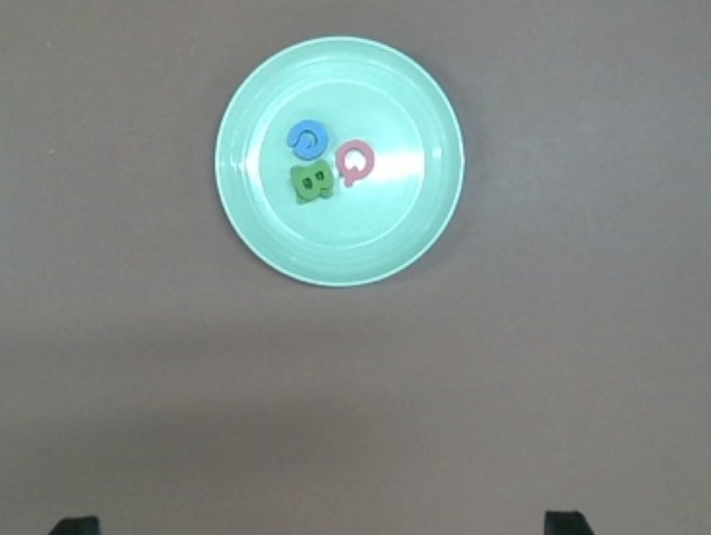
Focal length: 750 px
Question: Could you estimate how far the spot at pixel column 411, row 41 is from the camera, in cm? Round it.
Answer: 61

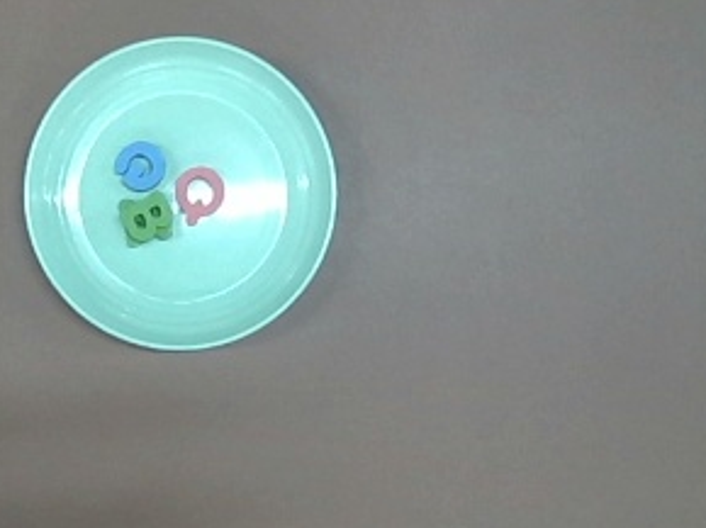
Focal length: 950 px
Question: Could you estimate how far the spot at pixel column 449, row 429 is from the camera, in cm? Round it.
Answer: 63

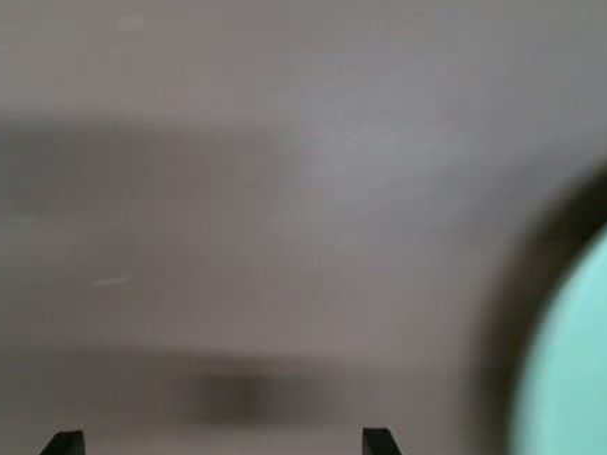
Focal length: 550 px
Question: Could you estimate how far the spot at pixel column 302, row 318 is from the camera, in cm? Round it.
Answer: 20

